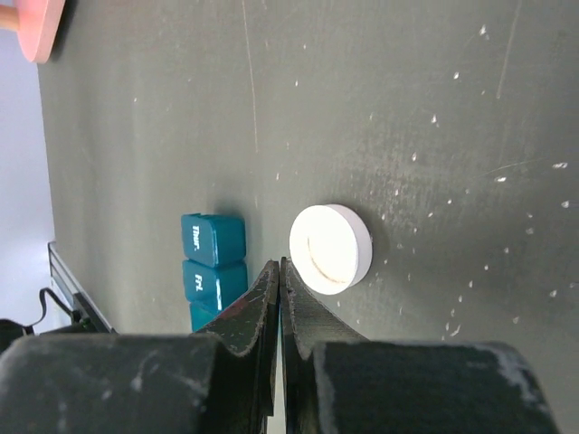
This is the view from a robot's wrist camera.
Prompt: At what distance from the camera does point (473, 58) appear? In centimeters, please. A rough figure will do.
Response: 11 cm or so.

Prompt: Could you estimate how far point (199, 308) is from the camera? In centimeters, please. A rough figure will do.
Response: 22 cm or so.

Prompt: Estimate depth: point (489, 67). In centimeters, please. A rough figure will do.
Response: Somewhere near 11 cm.

Prompt: What is the depth value of point (343, 191)? In centimeters, please. A rough figure will do.
Response: That's 16 cm.

Prompt: Point (217, 209) to point (473, 58), how far? In centimeters, please. A rough figure will do.
Response: My estimate is 17 cm.

Prompt: What's the as-the-crow-flies distance from point (489, 67) to point (343, 191)? In centimeters, please. A rough figure will do.
Response: Looks like 7 cm.

Prompt: From this vantage point, how far off is point (217, 209)? In centimeters, please. A rough figure will do.
Response: Depth: 24 cm.

Prompt: Tell me: point (535, 290) or point (419, 189), which is nearer the camera?
Response: Point (535, 290) is closest.

